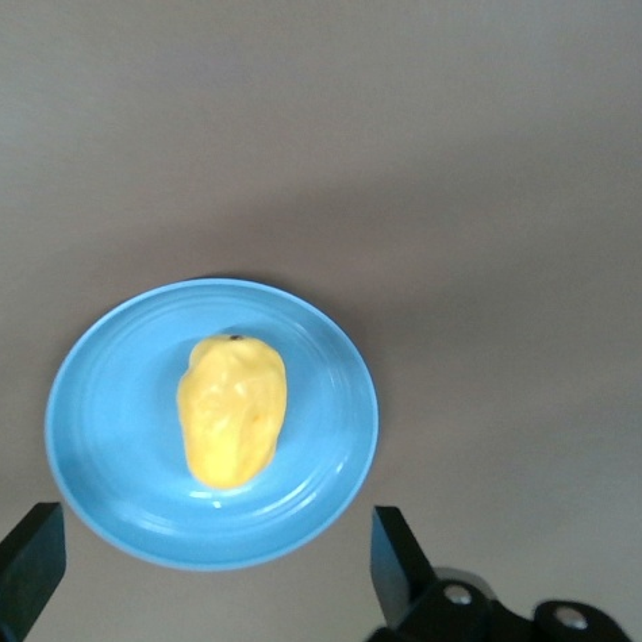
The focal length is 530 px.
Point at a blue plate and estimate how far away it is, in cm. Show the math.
Pixel: (114, 431)
Endpoints: (46, 424), (377, 424)
Span in pixels = 377 − 46 = 331 px
Real span ≈ 19.4 cm
Depth = focal length × real span / span in pixels = 530 × 19.4 / 331 = 31.1 cm
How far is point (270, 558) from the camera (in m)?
0.34
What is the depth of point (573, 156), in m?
0.30
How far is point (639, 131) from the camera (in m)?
0.30
